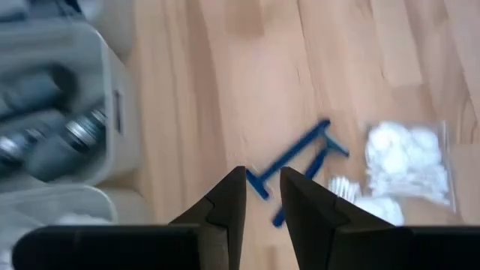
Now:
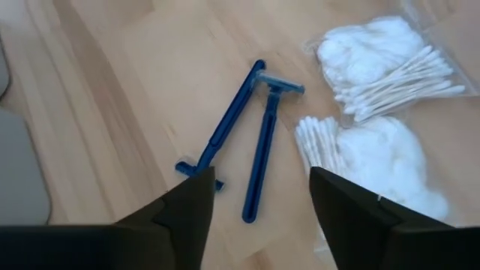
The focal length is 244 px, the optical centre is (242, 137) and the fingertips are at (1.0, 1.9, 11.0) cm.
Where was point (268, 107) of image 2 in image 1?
[319, 156]
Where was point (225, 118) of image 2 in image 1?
[287, 148]
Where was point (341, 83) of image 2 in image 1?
[375, 165]
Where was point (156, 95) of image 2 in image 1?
[242, 108]
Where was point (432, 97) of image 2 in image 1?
[427, 199]
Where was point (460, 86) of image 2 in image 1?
[447, 200]
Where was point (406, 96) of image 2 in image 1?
[412, 192]
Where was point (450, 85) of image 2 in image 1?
[442, 197]
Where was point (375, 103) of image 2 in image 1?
[390, 188]
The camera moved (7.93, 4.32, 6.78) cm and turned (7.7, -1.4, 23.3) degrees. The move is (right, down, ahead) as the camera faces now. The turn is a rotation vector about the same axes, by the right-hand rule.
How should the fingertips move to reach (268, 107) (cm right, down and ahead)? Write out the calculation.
Same point in image 1: (319, 156)
Lens distortion: small
Corrected for the turn = (319, 156) rotated by (-7.7, 1.4, -23.3) degrees = (334, 155)
Parallax in x = 334 − 268 = 66 px
Pixels from centre = 334 − 242 = 92 px
Depth = (focal length × move right − pixels from centre × move ahead) / parallax = (244 × 7.93 − 92 × 6.78) / 66 = (1934.92 − 623.76) / 66 = 1311.16 / 66 = 19.9 cm
Right of the camera = (x − centre x) × depth / focal length = (268 − 242) × 19.9 / 244 = 2.1 cm
Down from the camera = (y − centre y) × depth / focal length = (107 − 137) × 19.9 / 244 = -2.4 cm
From the fingertips = (right, down, depth) − fingertips = (2.1, -2.4, 19.9) − (1.0, 1.9, 11.0) = (1.1, -4.3, 8.9) cm
Between the fingers? no
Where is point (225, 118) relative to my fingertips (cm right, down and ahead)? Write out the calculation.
Same point in image 1: (287, 148)
Lens distortion: small
Corrected for the turn = (287, 148) rotated by (-7.7, 1.4, -23.3) degrees = (301, 160)
Parallax in x = 301 − 225 = 76 px
Pixels from centre = 301 − 242 = 59 px
Depth = (focal length × move right − pixels from centre × move ahead) / parallax = (244 × 7.93 − 59 × 6.78) / 76 = (1934.92 − 400.02) / 76 = 1534.9 / 76 = 20.2 cm
Right of the camera = (x − centre x) × depth / focal length = (225 − 242) × 20.2 / 244 = -1.4 cm
Down from the camera = (y − centre y) × depth / focal length = (118 − 137) × 20.2 / 244 = -1.6 cm
From the fingertips = (right, down, depth) − fingertips = (-1.4, -1.6, 20.2) − (1.0, 1.9, 11.0) = (-2.4, -3.5, 9.2) cm
Between the fingers? no
